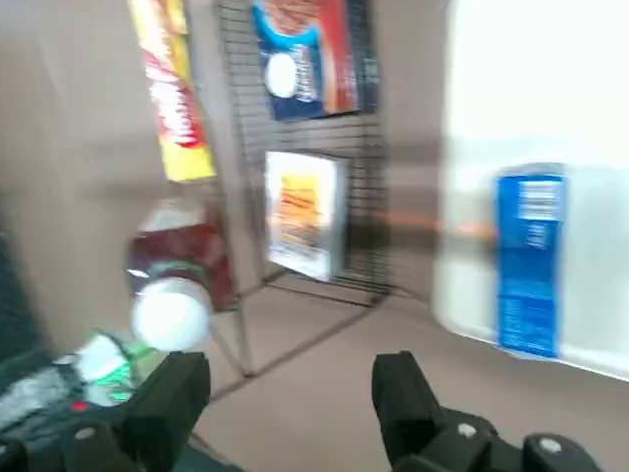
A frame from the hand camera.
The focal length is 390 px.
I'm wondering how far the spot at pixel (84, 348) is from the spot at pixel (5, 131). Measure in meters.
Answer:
0.672 m
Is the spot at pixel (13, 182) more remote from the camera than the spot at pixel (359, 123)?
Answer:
Yes
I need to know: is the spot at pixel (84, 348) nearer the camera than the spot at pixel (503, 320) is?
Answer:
No
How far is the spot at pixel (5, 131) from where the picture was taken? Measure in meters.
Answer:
1.108 m
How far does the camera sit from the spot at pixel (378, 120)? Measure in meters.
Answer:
0.449 m
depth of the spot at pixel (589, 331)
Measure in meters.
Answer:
0.382 m
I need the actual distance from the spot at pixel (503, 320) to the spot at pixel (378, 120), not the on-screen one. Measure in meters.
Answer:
0.256 m
